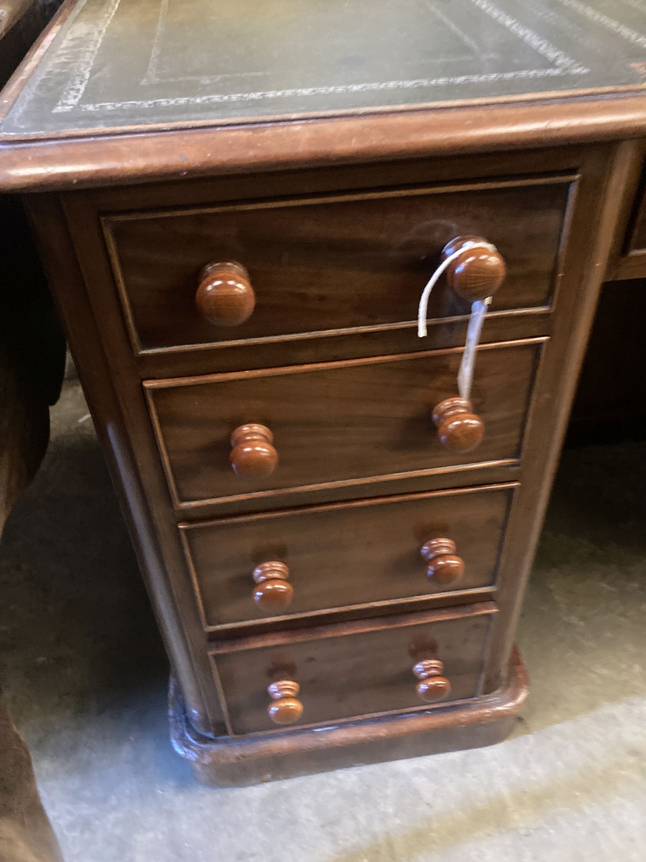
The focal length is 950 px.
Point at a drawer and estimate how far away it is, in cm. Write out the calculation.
Pixel: (332, 258)
Endpoints: (119, 282), (563, 230)
Size in the image = √((563 - 119)² + (282 - 230)²) = 447 px
Real size ≈ 34.2 cm
Depth = focal length · real size / size in the image = 950 · 34.2 / 447 = 72.7 cm
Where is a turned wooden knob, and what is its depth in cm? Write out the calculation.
Pixel: (225, 294)
Endpoints: (219, 263), (231, 325)
Size in the image = √((231 - 219)² + (325 - 263)²) = 63 px
Real size ≈ 4.6 cm
Depth = focal length · real size / size in the image = 950 · 4.6 / 63 = 69.4 cm
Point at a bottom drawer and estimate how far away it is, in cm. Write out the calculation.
Pixel: (355, 669)
Endpoints: (221, 689), (484, 645)
Size in the image = √((484 - 221)² + (689 - 645)²) = 267 px
Real size ≈ 29.0 cm
Depth = focal length · real size / size in the image = 950 · 29.0 / 267 = 103.2 cm
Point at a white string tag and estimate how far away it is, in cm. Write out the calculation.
Pixel: (471, 346)
Endpoints: (461, 397), (481, 299)
Size in the image = √((481 - 461)² + (397 - 299)²) = 100 px
Real size ≈ 8.1 cm
Depth = focal length · real size / size in the image = 950 · 8.1 / 100 = 77.0 cm
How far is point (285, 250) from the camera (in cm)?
71.8
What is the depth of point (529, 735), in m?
1.189
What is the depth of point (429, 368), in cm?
79.9
